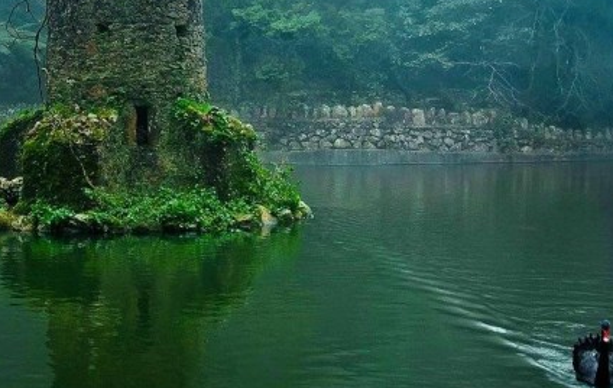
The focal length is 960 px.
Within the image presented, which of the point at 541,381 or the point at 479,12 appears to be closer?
the point at 541,381

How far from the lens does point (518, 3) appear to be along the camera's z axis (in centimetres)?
3612

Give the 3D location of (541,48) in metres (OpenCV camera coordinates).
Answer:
(8.64, -5.39, 36.10)

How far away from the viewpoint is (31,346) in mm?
8215

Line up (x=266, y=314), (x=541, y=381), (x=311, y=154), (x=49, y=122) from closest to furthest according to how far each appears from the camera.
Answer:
(x=541, y=381), (x=266, y=314), (x=49, y=122), (x=311, y=154)

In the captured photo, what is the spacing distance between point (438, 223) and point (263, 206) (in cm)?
299

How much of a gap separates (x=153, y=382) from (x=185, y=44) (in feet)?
34.1

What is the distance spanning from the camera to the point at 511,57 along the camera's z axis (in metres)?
36.8

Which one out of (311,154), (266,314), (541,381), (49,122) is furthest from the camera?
(311,154)

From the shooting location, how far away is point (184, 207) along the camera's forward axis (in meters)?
15.7

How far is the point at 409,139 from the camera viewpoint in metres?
32.5

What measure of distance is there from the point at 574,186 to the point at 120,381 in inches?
722

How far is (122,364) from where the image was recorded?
306 inches

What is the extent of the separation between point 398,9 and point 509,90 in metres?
5.26

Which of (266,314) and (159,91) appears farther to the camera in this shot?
(159,91)

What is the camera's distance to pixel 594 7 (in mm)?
36471

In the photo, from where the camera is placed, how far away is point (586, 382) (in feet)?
24.8

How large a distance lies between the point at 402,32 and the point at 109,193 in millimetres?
22336

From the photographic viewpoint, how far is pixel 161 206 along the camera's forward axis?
51.8ft

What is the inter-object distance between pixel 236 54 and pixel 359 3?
5459 mm

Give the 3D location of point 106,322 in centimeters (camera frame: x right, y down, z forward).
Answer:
(-192, 123, 917)

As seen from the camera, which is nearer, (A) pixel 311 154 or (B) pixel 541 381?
(B) pixel 541 381

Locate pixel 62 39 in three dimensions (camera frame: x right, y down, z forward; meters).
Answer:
(-4.29, -2.71, 16.56)
